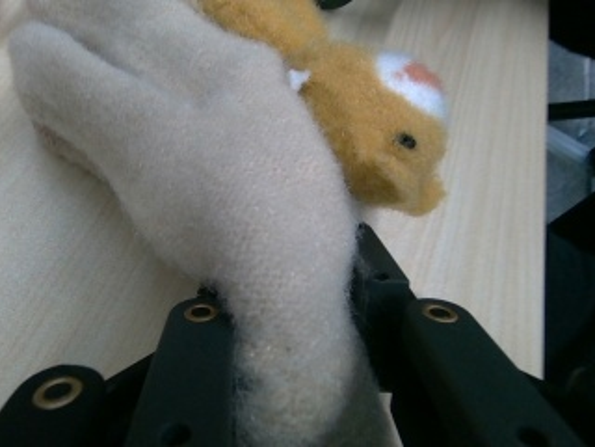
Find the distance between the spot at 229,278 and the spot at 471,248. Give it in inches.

roughly 5 in

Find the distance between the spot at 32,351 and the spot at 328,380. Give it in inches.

roughly 3 in

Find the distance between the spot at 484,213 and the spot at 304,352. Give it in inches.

roughly 5 in

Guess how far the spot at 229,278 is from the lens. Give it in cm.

roughly 7 cm

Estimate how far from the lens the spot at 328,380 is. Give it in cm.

roughly 7 cm

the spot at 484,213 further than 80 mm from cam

yes

